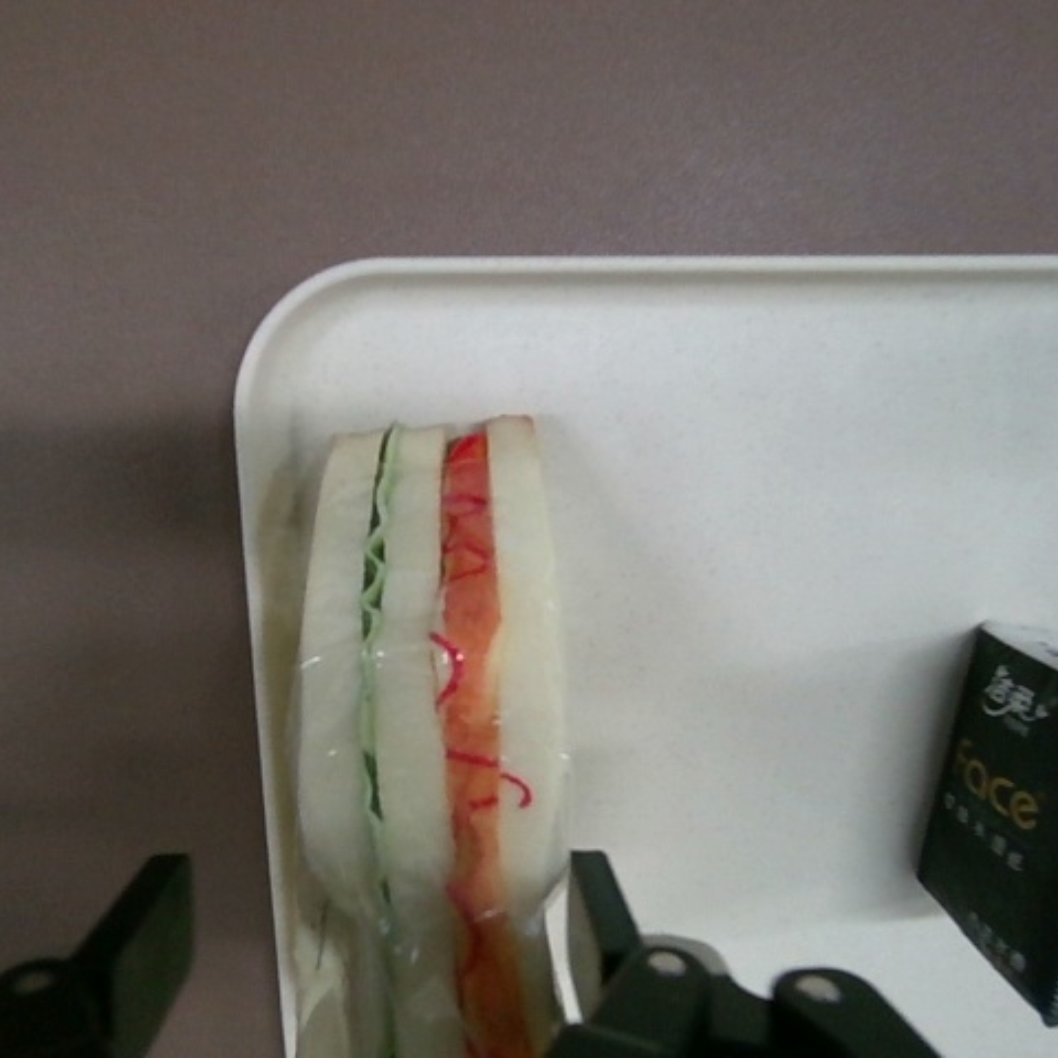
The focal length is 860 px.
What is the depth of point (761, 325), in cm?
20.5
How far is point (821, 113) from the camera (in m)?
0.198
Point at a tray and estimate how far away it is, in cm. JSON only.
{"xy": [827, 463], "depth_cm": 21.2}
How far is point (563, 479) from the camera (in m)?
0.209
